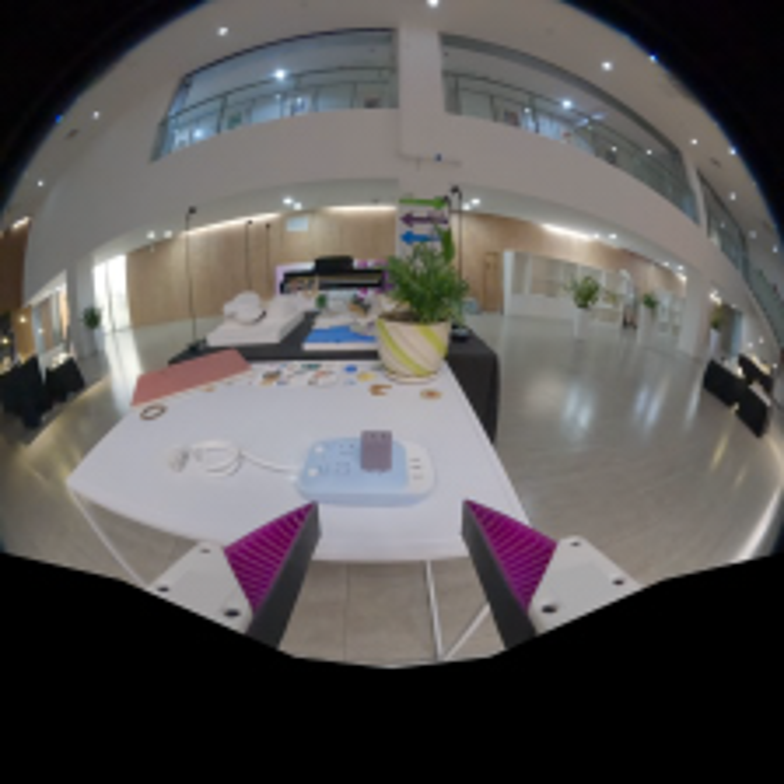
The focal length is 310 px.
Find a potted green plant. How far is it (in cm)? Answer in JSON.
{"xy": [425, 292], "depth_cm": 61.0}
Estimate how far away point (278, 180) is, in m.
2.911
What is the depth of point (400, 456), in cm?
42.3
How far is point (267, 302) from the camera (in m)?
1.285
